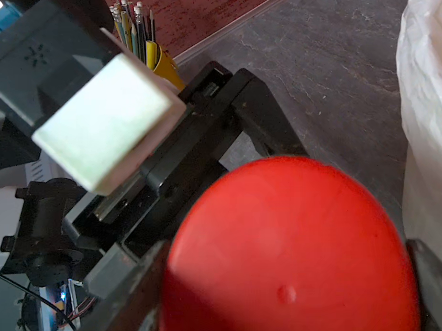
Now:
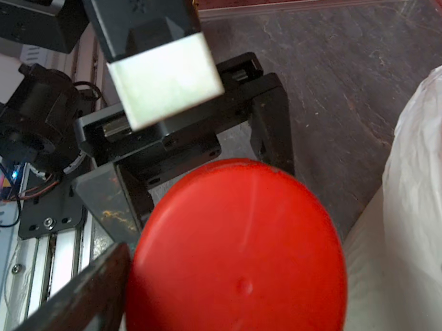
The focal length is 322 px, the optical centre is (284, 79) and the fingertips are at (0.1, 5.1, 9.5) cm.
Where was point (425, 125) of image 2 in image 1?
[415, 51]
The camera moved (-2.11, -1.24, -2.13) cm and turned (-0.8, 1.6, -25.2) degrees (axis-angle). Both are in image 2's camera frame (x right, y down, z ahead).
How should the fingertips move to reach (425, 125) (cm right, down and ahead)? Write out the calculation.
Same point in image 1: (415, 51)
Lens distortion: small, but non-square pixels can throw off triangulation
Estimated depth ≈ 19.9 cm
Right of the camera = (x − centre x) × depth ÷ focal length = (425 − 284) × 19.9 ÷ 322 = 8.7 cm
Down from the camera = (y − centre y) × depth ÷ focal length = (125 − 79) × 19.9 ÷ 322 = 2.8 cm
Offset = (right, down, depth) − fingertips = (8.7, 2.8, 19.9) − (0.1, 5.1, 9.5) = (8.6, -2.3, 10.4) cm
Between the fingers? no
